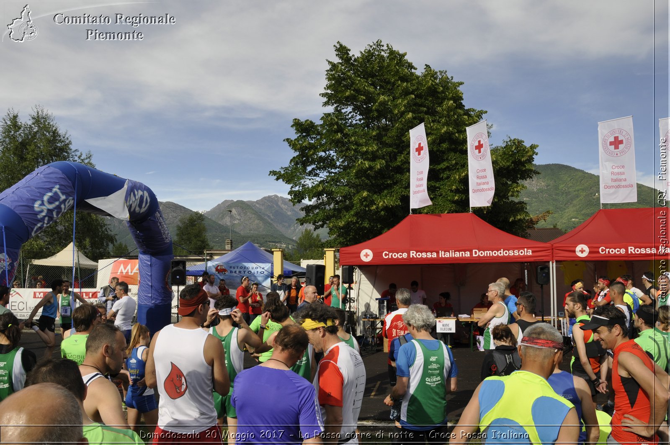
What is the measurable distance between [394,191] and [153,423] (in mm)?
19367

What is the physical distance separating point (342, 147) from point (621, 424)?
22096mm

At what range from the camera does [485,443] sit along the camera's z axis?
2455 millimetres

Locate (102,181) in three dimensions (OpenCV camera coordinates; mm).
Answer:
(-4549, -796, 9336)

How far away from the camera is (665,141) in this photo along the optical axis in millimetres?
11609

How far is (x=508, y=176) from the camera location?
26.5 m

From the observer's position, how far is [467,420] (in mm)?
2492

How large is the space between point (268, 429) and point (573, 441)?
5.15ft

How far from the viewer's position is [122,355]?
340cm

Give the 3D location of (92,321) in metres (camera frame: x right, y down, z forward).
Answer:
(-2.39, 0.98, 4.69)

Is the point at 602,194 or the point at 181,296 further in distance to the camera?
the point at 602,194

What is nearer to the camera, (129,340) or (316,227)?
(129,340)

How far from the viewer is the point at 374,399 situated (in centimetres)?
794

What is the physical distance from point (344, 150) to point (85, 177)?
676 inches

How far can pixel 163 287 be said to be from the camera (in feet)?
39.9

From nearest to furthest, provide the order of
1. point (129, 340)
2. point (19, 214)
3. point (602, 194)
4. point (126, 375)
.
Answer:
point (126, 375)
point (19, 214)
point (129, 340)
point (602, 194)

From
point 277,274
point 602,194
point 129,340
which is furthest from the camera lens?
point 277,274

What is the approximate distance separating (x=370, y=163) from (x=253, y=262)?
7291 mm

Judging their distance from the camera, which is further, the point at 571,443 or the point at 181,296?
the point at 181,296

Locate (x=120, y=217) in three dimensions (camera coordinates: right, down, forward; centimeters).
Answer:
(-446, -10, 991)

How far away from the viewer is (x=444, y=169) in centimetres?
2392

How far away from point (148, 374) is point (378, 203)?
19.5 metres

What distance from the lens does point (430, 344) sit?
13.4 feet
